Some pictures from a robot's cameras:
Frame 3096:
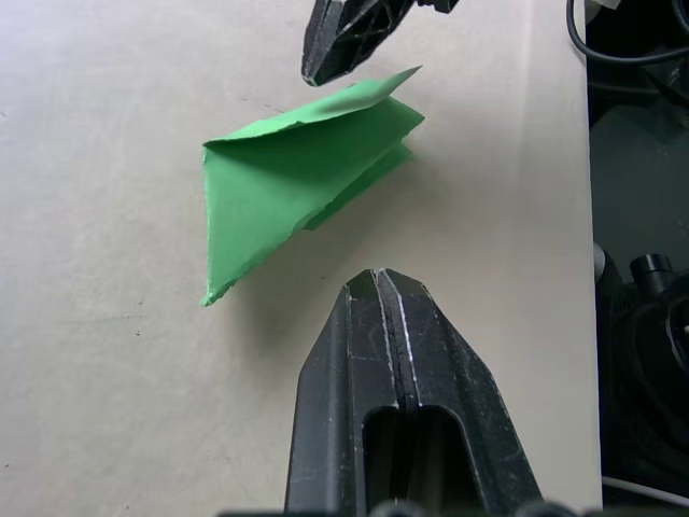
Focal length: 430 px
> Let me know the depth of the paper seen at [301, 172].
Approx. 0.168 m
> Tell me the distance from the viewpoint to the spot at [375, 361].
Approx. 0.064 m
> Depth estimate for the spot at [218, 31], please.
Approx. 0.214 m
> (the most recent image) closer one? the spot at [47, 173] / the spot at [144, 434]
The spot at [144, 434]
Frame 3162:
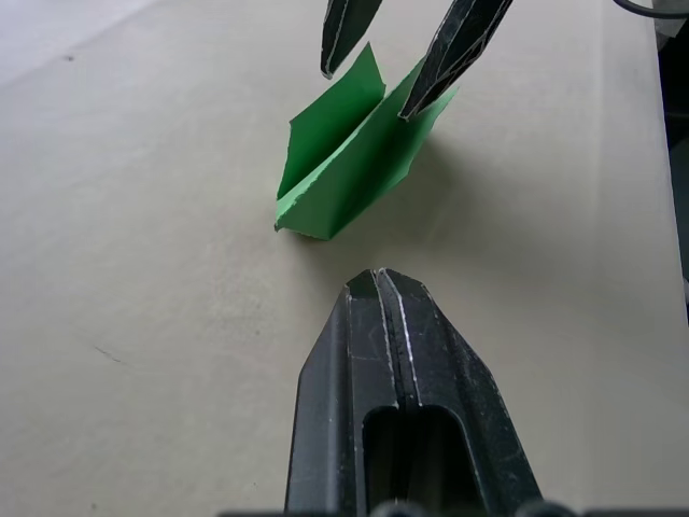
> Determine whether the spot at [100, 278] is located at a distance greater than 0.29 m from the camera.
No
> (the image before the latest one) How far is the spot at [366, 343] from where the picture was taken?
Approx. 0.067 m
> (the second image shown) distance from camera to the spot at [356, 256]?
Approx. 0.171 m
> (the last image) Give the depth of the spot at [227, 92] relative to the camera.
Approx. 0.216 m
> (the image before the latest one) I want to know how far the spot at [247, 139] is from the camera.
Approx. 0.169 m
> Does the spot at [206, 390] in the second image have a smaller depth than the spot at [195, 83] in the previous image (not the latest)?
Yes
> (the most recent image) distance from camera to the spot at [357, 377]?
Approx. 0.062 m
